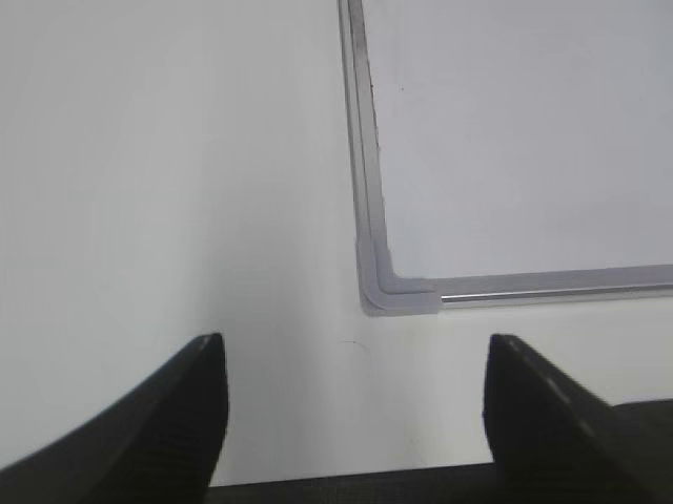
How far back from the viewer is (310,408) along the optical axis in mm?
310

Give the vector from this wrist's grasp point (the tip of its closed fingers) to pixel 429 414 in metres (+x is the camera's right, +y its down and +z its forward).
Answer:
(0.052, 0.071, 0.187)

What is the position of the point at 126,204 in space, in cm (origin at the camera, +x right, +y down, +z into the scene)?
(-14.8, -2.2, 36.7)

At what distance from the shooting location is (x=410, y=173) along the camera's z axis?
1.196 ft

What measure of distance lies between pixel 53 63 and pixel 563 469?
0.460m

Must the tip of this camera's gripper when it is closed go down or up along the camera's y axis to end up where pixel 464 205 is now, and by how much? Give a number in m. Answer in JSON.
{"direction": "up", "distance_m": 0.056}

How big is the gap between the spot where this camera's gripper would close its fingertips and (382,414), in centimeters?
20.3

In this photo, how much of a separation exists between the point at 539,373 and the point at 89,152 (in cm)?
37.1

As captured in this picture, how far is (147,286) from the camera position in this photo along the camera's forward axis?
0.343 meters

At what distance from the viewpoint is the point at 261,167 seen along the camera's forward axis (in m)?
0.375

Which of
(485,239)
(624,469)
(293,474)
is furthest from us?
(485,239)

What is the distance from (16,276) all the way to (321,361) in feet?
0.696

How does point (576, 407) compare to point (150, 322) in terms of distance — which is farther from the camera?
point (150, 322)

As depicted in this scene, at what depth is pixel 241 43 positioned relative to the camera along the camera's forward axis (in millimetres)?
419

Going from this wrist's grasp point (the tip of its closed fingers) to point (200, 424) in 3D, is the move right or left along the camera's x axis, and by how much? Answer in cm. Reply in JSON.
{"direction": "left", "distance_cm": 3.0}

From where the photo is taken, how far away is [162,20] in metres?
0.432

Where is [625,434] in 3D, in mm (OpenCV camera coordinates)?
(43, 30, 78)

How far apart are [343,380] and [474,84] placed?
23.8cm

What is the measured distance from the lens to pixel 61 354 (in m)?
0.327

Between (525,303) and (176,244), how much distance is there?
0.768 feet

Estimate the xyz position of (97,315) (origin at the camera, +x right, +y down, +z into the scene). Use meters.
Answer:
(-0.154, 0.052, 0.336)

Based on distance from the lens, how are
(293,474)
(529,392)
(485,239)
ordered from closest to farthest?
(529,392)
(293,474)
(485,239)

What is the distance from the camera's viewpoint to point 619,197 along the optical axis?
13.85 inches

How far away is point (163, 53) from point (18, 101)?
0.117 meters

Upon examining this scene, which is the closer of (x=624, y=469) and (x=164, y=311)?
(x=624, y=469)

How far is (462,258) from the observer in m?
0.339

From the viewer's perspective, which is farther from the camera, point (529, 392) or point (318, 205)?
point (318, 205)
